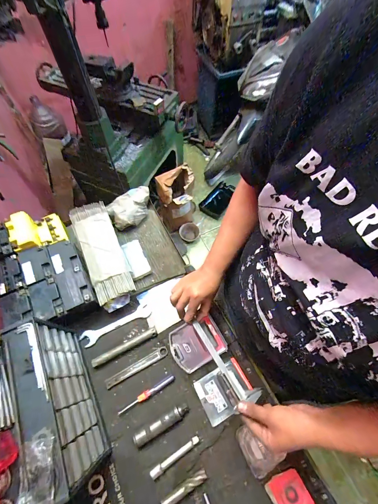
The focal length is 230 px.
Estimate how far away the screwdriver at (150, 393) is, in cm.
57.0
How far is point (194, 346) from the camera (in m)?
0.610
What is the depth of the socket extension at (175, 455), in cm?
51.0
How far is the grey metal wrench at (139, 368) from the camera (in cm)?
60.4
